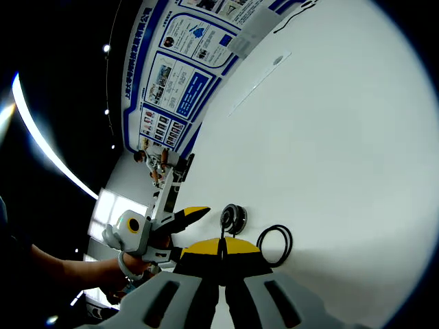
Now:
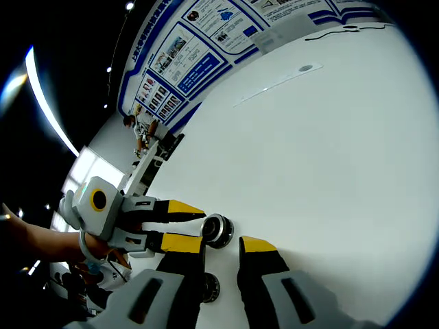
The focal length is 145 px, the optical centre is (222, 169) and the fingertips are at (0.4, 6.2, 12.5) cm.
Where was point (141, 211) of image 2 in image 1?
[166, 224]
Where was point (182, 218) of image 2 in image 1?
[195, 218]
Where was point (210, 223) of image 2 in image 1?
[225, 213]
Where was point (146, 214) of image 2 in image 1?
[170, 226]
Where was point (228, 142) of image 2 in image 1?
[231, 145]
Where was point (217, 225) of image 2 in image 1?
[231, 212]
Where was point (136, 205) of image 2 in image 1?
[161, 223]
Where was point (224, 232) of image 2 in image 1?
[238, 218]
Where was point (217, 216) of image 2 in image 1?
[230, 206]
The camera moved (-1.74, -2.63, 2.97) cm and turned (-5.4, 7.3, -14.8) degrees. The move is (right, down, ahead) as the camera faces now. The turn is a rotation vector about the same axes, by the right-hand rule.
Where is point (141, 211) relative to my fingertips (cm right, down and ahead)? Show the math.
Same point in image 1: (166, 224)
Lens distortion: too large to triangulate
Depth by eye ≈ 16.5 cm
Right of the camera ≈ -10.6 cm
Down from the camera ≈ 5.6 cm
From the fingertips = (right, down, depth) − fingertips = (-10.6, 5.6, 16.5) − (0.4, 6.2, 12.5) = (-11.0, -0.6, 4.0) cm
Between the fingers? no
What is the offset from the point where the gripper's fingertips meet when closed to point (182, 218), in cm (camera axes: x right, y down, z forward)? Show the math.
Same point in image 1: (195, 218)
Lens distortion: too large to triangulate
Depth by eye ≈ 16.9 cm
Right of the camera ≈ -5.0 cm
Down from the camera ≈ 6.2 cm
From the fingertips = (right, down, depth) − fingertips = (-5.0, 6.2, 16.9) − (0.4, 6.2, 12.5) = (-5.4, 0.0, 4.4) cm
Between the fingers? no
